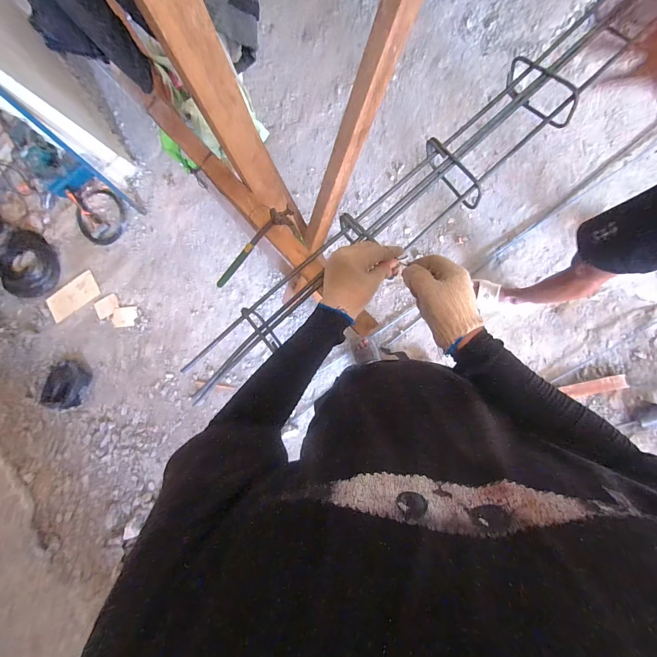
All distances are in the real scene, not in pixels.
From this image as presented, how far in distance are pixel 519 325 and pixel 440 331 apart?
1229 millimetres

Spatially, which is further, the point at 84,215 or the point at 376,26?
the point at 84,215

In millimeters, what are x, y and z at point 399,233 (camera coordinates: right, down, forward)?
(352, -464, 1507)

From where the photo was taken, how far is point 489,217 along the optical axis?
4.655 feet

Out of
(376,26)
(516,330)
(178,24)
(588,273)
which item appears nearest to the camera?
(178,24)

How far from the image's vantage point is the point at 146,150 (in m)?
1.798

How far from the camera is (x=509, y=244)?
1.400m

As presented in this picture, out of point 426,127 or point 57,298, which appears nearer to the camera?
point 426,127

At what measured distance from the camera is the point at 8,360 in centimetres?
190.8

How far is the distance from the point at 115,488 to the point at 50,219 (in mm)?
1626

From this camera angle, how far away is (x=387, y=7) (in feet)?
1.464

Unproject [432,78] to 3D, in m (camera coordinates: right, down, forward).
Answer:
(0.509, -1.208, 1.496)

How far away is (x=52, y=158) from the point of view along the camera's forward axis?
5.729 ft

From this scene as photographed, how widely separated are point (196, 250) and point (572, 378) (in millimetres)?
1952

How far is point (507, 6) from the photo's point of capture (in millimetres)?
1470

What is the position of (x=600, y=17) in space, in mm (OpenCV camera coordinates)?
(509, -579, 570)

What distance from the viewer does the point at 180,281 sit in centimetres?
169.1

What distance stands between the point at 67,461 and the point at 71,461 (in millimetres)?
22

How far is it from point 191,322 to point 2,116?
1.720 m

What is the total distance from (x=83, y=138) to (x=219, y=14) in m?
1.599

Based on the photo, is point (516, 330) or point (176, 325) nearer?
point (516, 330)

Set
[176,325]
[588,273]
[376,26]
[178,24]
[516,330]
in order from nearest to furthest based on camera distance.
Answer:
[178,24] → [376,26] → [588,273] → [516,330] → [176,325]

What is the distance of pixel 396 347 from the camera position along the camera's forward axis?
145.0cm
